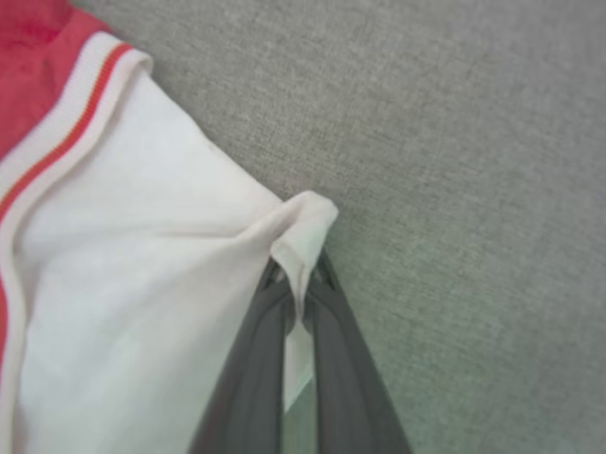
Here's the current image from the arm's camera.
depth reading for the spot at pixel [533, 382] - 0.11 meters
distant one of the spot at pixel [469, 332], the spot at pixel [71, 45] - The spot at pixel [469, 332]
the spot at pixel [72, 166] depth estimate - 0.09 meters
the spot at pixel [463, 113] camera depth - 0.10 meters
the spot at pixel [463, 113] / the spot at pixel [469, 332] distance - 0.07 meters
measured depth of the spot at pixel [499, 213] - 0.11 meters
